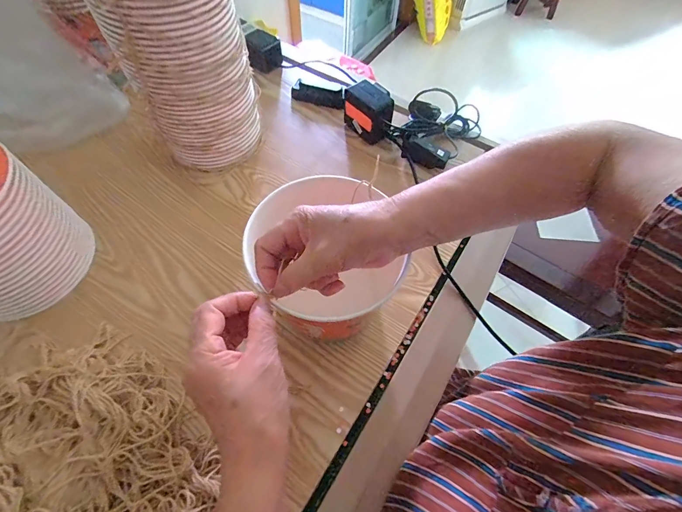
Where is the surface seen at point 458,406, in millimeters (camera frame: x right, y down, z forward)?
(129, 165, 369)

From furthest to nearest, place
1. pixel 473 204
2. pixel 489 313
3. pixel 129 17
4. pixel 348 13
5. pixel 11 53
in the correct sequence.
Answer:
pixel 348 13
pixel 489 313
pixel 11 53
pixel 129 17
pixel 473 204

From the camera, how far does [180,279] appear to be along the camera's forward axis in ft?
1.47

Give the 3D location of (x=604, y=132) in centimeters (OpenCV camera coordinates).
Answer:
(22.0, -10.3, 27.9)

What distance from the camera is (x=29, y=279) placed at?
0.40m

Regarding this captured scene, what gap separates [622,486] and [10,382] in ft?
1.72

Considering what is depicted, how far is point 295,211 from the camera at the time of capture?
287 mm

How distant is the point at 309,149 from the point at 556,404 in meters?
0.49

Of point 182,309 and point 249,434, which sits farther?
point 182,309

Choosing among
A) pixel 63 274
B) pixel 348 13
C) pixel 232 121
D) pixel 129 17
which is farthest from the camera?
pixel 348 13

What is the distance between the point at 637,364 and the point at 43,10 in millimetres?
875

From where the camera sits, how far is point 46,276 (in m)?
0.41

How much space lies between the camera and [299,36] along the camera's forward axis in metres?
1.41

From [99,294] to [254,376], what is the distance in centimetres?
32.5

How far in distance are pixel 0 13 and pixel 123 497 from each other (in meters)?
0.72

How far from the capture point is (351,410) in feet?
1.23

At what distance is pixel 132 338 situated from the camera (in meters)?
0.40

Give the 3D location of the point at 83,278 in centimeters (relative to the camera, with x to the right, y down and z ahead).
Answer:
(-34.1, 2.9, 44.4)

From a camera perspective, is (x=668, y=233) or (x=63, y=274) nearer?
(x=668, y=233)

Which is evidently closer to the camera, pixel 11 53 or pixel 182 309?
pixel 182 309

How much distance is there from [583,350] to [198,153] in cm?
54.1

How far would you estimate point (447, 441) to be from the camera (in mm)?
329

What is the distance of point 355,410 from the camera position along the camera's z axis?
37.6cm
